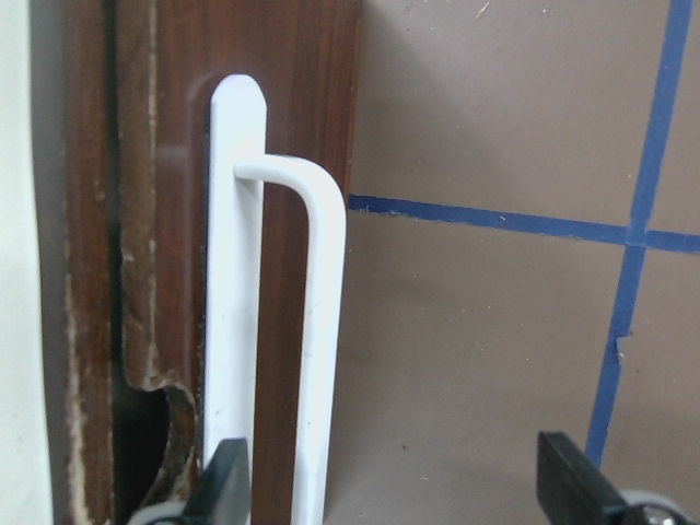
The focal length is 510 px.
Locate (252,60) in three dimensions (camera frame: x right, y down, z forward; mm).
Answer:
(-34, -65, 165)

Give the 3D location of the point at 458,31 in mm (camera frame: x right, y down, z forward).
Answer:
(55, -123, 272)

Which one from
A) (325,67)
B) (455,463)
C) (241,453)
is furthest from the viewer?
(455,463)

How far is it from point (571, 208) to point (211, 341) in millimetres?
205

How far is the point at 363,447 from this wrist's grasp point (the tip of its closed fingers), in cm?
18.4

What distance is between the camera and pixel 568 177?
26.9 centimetres

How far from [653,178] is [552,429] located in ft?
0.490

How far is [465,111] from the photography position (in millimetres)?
278

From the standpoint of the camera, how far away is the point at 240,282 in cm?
15.1

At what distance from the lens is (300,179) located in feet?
0.464

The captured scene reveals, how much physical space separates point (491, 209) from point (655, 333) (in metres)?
0.108

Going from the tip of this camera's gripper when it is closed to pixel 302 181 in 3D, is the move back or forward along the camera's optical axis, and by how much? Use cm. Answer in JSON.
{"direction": "back", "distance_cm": 1.8}

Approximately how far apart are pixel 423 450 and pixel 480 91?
21.8 centimetres

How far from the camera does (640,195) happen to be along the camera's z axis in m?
0.260

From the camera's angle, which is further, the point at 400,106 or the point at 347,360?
the point at 347,360

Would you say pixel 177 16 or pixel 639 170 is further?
pixel 639 170

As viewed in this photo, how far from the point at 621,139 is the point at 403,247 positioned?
0.129m

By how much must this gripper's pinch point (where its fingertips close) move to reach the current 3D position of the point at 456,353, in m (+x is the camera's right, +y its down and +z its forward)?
(0.049, -0.003, 0.143)

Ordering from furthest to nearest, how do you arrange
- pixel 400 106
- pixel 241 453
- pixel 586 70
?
pixel 400 106, pixel 586 70, pixel 241 453

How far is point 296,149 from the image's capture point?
0.215m

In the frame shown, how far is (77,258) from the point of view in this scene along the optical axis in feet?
0.373

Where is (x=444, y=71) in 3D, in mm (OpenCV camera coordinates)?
(48, -103, 278)

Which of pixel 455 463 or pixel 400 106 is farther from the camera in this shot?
pixel 455 463

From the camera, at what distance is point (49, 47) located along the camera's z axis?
0.103 metres

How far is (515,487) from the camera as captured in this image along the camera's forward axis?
30.6 centimetres

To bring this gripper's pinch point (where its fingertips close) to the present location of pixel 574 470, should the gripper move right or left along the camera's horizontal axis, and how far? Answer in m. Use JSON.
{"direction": "right", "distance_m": 0.042}

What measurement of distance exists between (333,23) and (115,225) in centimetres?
16.3
